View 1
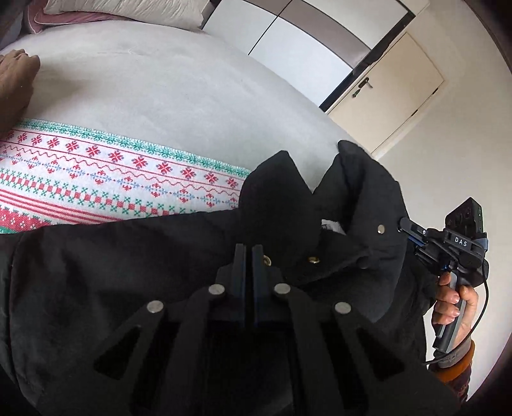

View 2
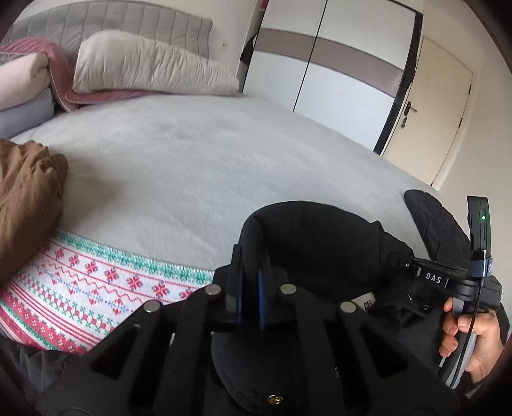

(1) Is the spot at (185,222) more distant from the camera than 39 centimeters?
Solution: No.
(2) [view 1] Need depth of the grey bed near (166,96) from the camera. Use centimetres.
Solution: Approximately 27.5 centimeters.
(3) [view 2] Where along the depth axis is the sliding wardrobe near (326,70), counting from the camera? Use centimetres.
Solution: Somewhere near 138.8 centimeters.
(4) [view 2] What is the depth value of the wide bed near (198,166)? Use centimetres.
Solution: 34.2 centimeters.
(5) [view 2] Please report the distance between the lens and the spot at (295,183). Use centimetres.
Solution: The spot at (295,183) sits about 37.9 centimeters away.
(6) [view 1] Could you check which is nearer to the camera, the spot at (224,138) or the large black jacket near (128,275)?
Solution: The large black jacket near (128,275), I think.
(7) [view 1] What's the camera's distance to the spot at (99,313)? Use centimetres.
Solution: That's 8.4 centimeters.
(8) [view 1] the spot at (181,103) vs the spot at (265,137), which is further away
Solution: The spot at (265,137) lies farther out.
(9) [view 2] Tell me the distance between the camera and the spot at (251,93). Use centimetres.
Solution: I'd estimate 188.6 centimeters.
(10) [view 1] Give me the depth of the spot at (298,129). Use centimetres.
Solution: Close to 51.6 centimeters.
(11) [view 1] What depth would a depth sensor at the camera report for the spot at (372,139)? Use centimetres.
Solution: The spot at (372,139) sits about 202.6 centimeters away.
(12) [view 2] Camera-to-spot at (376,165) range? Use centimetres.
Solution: Roughly 69.2 centimeters from the viewpoint.
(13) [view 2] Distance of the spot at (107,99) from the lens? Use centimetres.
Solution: Somewhere near 57.8 centimeters.
